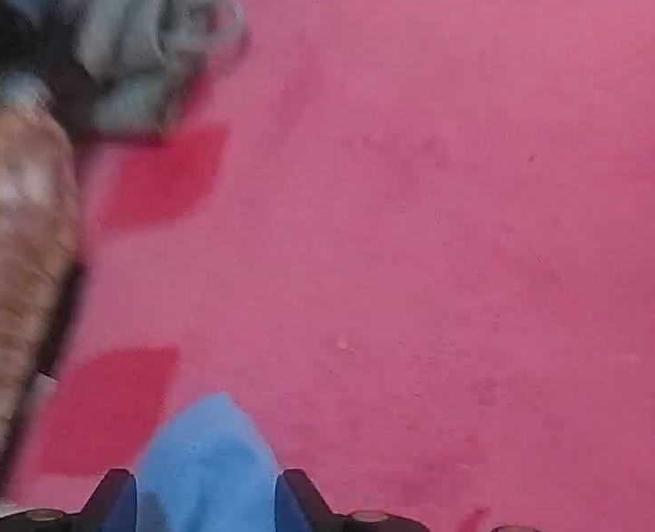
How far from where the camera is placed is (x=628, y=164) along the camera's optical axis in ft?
0.748

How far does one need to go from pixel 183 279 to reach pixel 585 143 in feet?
0.515

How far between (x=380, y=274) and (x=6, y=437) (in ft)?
0.467

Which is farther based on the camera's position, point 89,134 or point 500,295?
point 89,134

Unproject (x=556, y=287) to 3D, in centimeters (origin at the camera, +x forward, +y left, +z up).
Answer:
(20.7, -7.4, -0.5)

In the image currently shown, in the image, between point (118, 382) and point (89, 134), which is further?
point (89, 134)

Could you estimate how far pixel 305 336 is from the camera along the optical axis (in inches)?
8.40

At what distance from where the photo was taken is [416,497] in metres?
0.178

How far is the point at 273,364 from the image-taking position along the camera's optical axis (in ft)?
0.687

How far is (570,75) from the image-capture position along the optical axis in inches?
10.10

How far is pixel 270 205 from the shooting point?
0.809ft

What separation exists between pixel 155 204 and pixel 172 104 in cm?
5.2

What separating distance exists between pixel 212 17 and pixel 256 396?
20.2 cm

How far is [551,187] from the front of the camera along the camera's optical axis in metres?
0.228

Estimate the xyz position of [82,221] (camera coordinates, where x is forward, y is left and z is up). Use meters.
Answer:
(0.262, 0.099, 0.020)

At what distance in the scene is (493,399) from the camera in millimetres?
190
